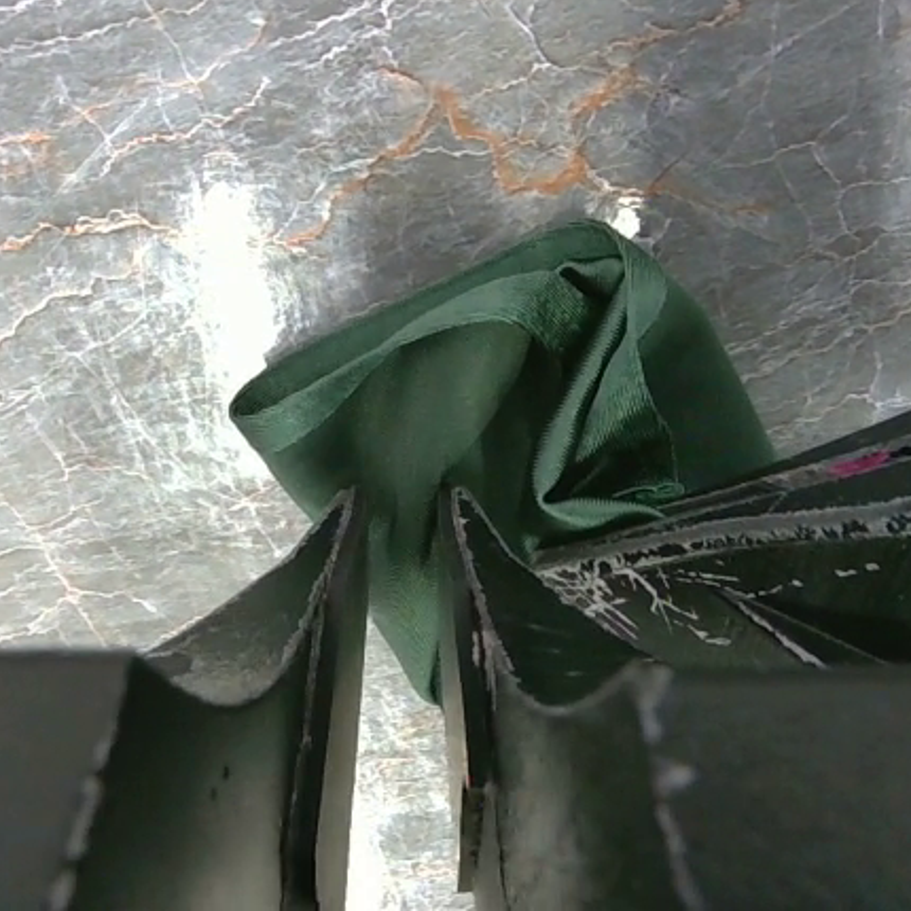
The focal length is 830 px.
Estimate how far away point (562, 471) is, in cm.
14.3
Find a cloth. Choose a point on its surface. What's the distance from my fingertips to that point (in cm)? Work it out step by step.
Where the fingertips would meet: at (401, 509), depth ≈ 14.9 cm
Cloth: at (556, 382), depth ≈ 14.7 cm
Ahead = object depth - fingertip depth = 14.7 - 14.9 = -0.2 cm
Right of the fingertips ≈ 2.7 cm
Down from the fingertips ≈ -2.3 cm
Distance = sqrt(ahead^2 + right^2 + down^2) = sqrt((-0.2)^2 + 2.7^2 + (-2.3)^2) = 3.6 cm
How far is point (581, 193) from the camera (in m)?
0.153
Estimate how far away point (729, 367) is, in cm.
15.3
